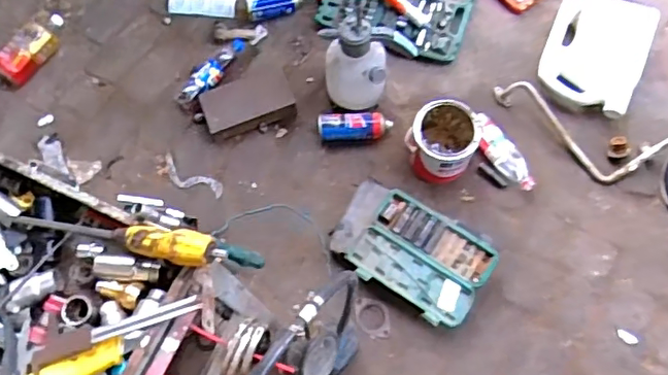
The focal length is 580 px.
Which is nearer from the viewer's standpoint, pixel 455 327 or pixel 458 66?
pixel 455 327

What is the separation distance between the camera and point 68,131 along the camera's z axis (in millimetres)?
1504

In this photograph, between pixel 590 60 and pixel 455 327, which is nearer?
pixel 455 327

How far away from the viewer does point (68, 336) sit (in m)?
0.618

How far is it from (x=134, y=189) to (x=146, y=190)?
40mm

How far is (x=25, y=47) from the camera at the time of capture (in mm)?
1486

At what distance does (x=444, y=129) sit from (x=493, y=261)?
13.78 inches

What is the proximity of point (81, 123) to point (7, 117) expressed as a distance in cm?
18.2

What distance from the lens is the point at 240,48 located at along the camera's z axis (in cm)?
150.6

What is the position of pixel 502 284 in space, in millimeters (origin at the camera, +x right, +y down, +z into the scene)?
(381, 220, 1302)

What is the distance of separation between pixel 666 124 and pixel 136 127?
4.338 feet

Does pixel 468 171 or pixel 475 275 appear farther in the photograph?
pixel 468 171

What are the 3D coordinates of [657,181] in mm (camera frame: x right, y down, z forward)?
(757, -13, 1350)

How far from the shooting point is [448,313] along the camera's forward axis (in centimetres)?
123.7

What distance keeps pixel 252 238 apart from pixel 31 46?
0.773 m

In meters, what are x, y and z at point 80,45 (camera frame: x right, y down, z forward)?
(-0.682, -0.382, 1.553)

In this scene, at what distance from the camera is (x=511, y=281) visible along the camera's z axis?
4.256 ft

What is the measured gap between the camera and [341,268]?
1.312m

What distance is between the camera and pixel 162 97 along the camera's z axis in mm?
1505

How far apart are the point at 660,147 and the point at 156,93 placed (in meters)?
1.251

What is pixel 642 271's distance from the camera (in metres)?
1.282
